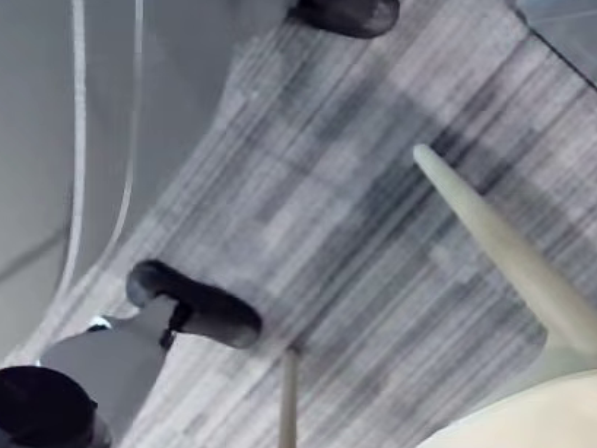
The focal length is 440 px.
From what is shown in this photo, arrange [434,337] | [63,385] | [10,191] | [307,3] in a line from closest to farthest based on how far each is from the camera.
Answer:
[10,191]
[63,385]
[307,3]
[434,337]

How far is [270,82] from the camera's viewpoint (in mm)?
626

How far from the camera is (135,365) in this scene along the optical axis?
0.48 metres

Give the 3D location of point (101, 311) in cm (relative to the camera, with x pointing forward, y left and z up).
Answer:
(68.2, 28.7, -12.6)

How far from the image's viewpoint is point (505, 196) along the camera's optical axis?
64.6cm

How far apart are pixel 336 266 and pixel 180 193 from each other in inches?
10.26

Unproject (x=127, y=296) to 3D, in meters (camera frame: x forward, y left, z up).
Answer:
(0.669, 0.245, -0.104)

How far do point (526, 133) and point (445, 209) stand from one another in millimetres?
160

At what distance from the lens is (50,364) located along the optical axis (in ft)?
1.35

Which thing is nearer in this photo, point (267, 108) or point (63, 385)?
point (63, 385)

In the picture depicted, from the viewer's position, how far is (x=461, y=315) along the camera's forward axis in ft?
2.28

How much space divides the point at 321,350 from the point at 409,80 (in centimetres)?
44.3

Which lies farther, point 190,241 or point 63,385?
point 190,241

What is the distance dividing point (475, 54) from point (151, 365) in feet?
1.88

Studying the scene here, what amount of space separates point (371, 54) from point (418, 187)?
20.5 cm

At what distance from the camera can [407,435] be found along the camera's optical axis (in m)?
0.75

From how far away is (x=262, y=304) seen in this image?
0.71 meters

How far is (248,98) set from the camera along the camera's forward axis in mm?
630

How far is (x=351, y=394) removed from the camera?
74.1 centimetres

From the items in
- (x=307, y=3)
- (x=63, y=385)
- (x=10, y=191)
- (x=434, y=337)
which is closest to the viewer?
(x=10, y=191)

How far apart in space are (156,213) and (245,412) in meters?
0.38

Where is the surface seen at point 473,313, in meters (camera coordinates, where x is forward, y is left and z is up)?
(0.693, -0.279, -0.141)

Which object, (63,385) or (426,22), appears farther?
(426,22)
